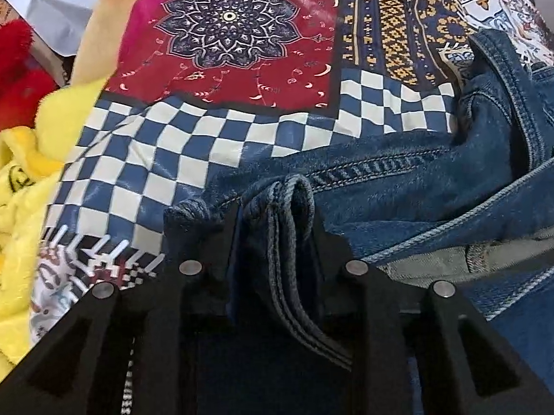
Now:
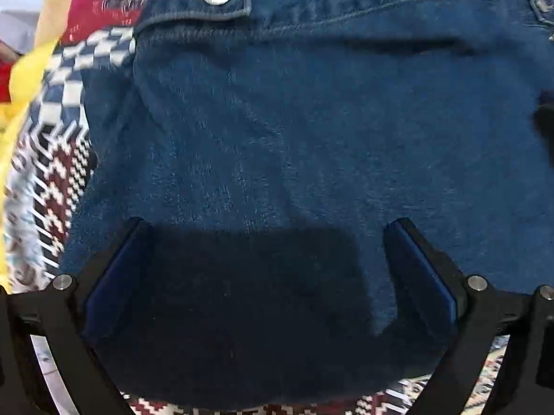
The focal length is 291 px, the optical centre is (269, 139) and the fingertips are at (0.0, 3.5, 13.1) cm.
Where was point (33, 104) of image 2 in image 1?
[69, 198]
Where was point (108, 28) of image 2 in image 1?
[176, 100]
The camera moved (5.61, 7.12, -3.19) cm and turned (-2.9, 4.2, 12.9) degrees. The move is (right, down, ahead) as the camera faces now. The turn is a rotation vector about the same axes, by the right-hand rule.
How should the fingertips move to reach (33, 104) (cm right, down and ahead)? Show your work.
Match in image 1: (69, 198)
Lens distortion: too large to triangulate
Estimated depth ≈ 14.9 cm
Right of the camera ≈ -16.0 cm
Down from the camera ≈ -2.4 cm
From the fingertips = (right, down, depth) - fingertips = (-16.0, -2.4, 14.9) - (0.0, 3.5, 13.1) = (-16.0, -5.9, 1.8) cm
Would closing now pinch that exact spot? no
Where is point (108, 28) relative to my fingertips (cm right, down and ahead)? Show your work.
Match in image 1: (176, 100)
Lens distortion: too large to triangulate
Estimated depth ≈ 19.6 cm
Right of the camera ≈ -12.9 cm
Down from the camera ≈ -9.0 cm
From the fingertips = (right, down, depth) - fingertips = (-12.9, -9.0, 19.6) - (0.0, 3.5, 13.1) = (-12.9, -12.5, 6.5) cm
Would closing now pinch that exact spot? no
